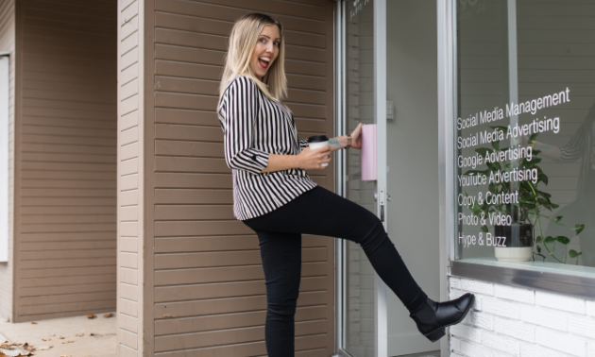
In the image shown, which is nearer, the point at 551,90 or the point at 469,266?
the point at 551,90

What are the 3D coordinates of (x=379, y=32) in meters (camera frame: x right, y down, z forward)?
(0.37, -0.67, 2.38)

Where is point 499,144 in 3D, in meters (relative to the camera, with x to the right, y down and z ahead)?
(0.74, -0.12, 1.91)

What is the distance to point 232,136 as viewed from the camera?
72.8 inches

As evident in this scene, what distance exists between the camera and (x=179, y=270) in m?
2.63

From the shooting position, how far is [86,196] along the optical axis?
4.58 m

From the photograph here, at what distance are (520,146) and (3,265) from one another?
14.5 feet

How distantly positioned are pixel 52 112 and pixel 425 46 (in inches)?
125

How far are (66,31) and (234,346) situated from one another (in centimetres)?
330

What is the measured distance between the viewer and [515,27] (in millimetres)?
1862

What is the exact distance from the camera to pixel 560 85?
1635mm

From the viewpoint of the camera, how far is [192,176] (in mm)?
2682

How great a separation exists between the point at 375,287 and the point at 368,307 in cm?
39

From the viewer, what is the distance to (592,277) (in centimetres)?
148

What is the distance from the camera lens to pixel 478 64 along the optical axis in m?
2.04

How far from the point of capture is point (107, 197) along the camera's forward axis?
183 inches

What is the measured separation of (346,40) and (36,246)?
314 cm

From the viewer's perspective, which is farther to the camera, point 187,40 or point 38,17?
point 38,17

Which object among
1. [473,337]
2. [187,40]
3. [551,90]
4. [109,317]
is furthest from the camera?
[109,317]

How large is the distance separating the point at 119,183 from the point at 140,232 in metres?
0.40

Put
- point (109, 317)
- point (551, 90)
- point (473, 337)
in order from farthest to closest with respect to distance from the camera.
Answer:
1. point (109, 317)
2. point (473, 337)
3. point (551, 90)

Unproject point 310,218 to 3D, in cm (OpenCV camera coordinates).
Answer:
(5, 15, 188)

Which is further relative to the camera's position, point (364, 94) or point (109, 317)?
point (109, 317)
